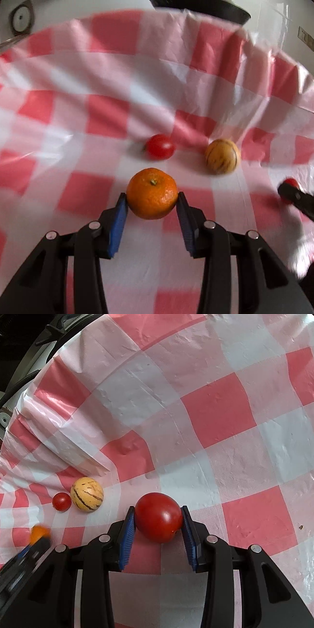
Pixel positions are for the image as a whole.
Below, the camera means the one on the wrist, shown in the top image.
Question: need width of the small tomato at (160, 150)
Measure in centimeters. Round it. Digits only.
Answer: 3

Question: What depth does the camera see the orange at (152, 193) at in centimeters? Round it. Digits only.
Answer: 10

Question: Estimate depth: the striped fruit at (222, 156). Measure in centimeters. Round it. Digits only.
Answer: 15

